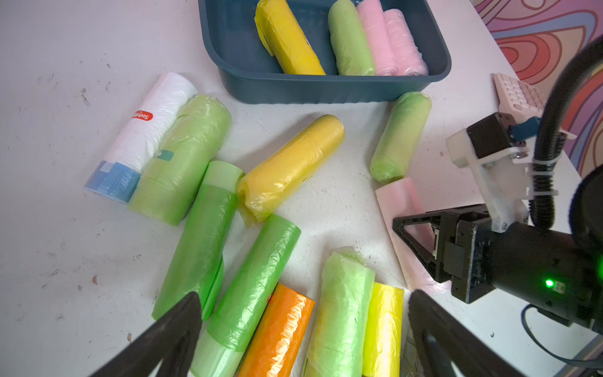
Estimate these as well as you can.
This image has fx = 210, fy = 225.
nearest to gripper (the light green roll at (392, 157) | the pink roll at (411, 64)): The light green roll
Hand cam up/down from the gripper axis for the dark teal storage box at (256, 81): Up
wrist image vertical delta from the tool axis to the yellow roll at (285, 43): Up by 12 centimetres
